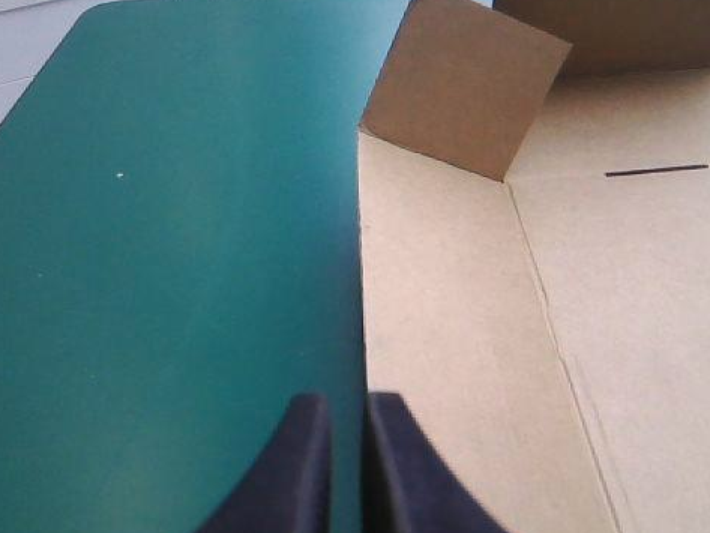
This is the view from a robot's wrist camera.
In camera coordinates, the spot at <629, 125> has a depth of 18.9 inches.
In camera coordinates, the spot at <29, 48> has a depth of 62.7 inches.
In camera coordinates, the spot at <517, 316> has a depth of 14.2 inches.
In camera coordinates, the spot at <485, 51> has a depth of 15.6 inches.
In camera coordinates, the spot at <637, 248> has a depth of 15.4 inches.
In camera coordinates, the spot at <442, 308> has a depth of 13.4 inches.
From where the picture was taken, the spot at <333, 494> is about 12.0 inches away.
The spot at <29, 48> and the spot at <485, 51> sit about 57.7 inches from each other.
